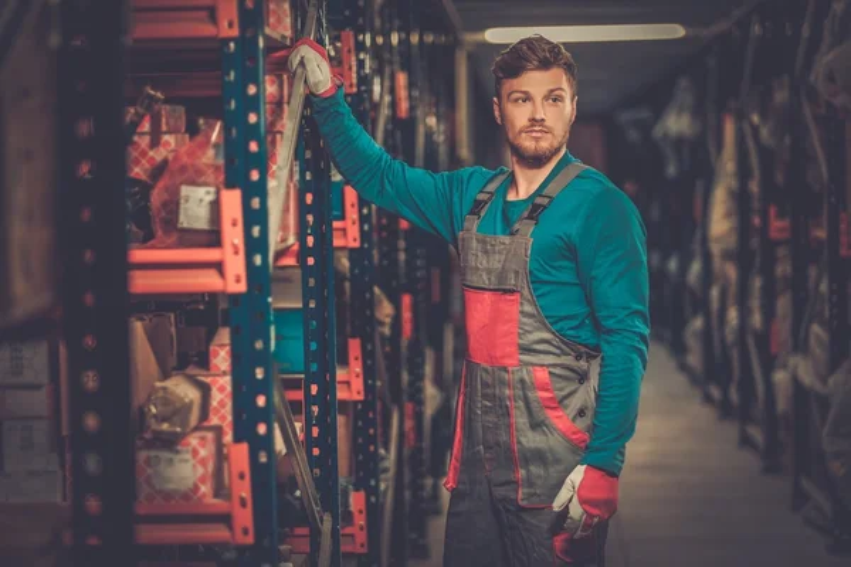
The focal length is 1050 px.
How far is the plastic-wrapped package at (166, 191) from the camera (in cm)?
258.6
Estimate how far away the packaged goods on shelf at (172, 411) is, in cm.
257.8
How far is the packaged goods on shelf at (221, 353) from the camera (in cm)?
285.4
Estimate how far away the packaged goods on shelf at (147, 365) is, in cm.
271.5
